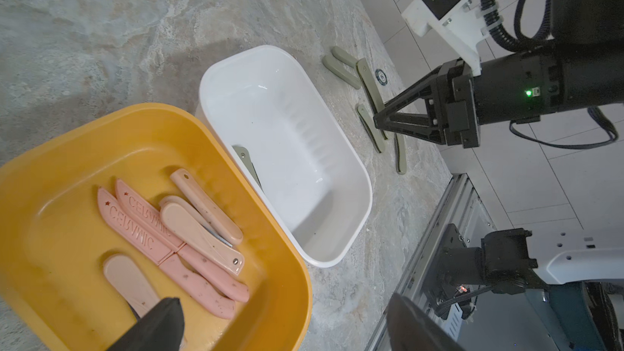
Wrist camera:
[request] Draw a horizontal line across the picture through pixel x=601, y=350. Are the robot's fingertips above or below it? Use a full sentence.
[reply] The robot's fingertips appear above pixel x=601, y=350 in the picture.
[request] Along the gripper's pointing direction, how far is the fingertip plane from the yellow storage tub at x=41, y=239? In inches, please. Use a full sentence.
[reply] Projected onto the approach axis, the distance from the fingertips to the yellow storage tub comes to 3.4 inches.
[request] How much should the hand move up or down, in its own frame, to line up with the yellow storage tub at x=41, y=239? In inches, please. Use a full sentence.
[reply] The TCP, moving up or down in the gripper's own frame to center on the yellow storage tub at x=41, y=239, needs to go 2.1 inches down.
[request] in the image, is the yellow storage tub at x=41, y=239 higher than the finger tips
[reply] Yes.
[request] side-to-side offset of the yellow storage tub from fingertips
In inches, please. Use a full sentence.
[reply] Seen from the wrist camera, the yellow storage tub is offset from the fingertips by 7.6 inches left.
